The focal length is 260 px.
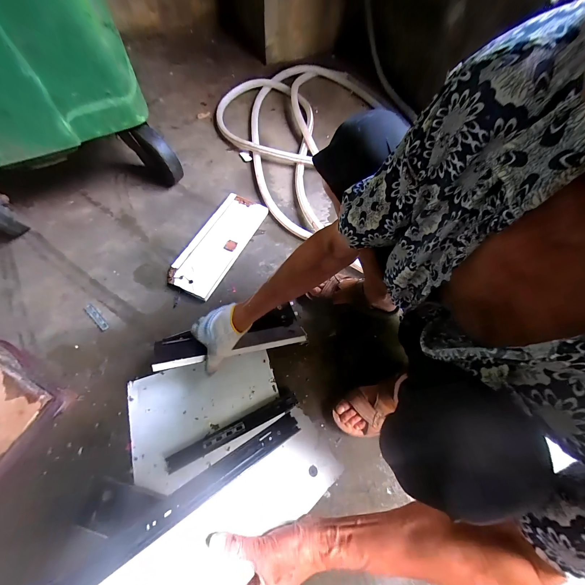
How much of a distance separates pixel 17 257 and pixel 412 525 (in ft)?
3.780

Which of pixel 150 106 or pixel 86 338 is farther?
pixel 150 106

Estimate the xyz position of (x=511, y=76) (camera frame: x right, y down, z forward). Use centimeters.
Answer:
(16.3, -16.1, 19.1)

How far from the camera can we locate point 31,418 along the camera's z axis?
1.932 feet

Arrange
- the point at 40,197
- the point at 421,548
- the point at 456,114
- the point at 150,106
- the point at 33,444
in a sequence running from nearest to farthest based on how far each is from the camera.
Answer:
the point at 456,114 < the point at 421,548 < the point at 33,444 < the point at 40,197 < the point at 150,106

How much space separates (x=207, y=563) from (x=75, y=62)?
97.6 cm

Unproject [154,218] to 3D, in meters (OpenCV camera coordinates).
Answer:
(-0.470, -0.252, 0.873)

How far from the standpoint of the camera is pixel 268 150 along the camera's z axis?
0.988 m

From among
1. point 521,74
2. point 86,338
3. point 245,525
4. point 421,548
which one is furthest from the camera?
point 86,338

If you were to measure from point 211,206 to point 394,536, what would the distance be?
953mm

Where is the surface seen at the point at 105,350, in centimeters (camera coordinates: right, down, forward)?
(-49.8, 15.4, 68.1)

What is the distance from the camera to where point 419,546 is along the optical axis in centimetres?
30.3

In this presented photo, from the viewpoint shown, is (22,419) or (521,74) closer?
(521,74)

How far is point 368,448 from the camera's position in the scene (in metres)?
0.623

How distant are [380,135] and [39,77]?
771 millimetres

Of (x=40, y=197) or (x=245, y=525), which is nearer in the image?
(x=245, y=525)

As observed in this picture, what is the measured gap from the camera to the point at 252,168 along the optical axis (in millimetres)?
1032

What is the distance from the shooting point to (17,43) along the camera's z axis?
1.719 ft

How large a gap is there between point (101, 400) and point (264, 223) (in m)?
0.684

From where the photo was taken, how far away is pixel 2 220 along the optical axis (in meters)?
0.733

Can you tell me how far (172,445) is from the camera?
23.56 inches

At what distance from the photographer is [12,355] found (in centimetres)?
64.3

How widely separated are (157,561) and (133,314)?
0.578 metres
